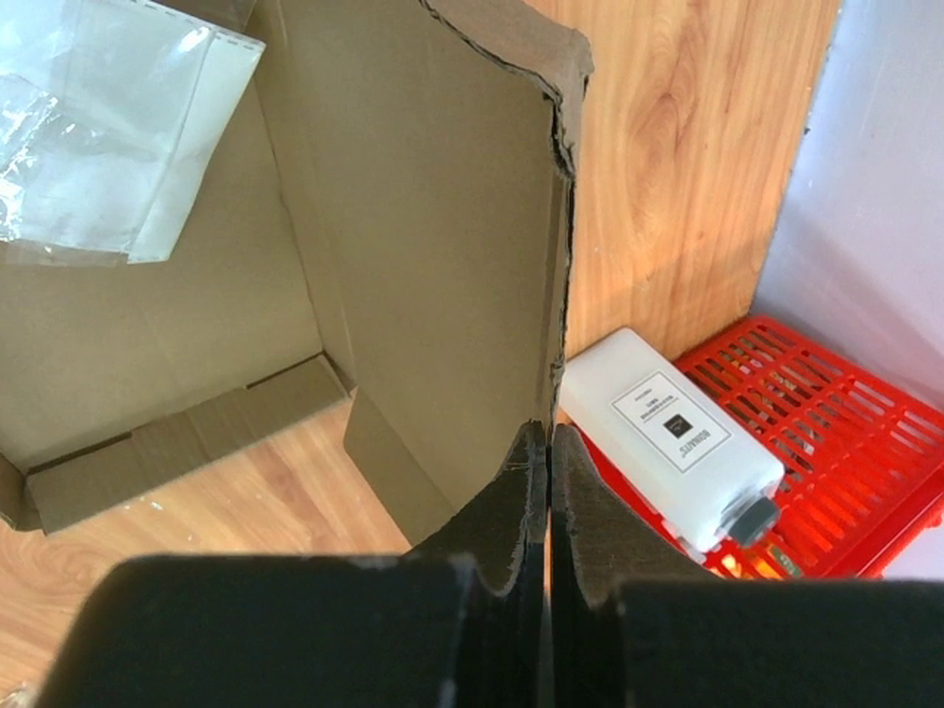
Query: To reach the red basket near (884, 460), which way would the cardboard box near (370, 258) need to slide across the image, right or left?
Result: right
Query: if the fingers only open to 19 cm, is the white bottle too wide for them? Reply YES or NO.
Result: NO
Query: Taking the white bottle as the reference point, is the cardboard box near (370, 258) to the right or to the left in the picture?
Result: left
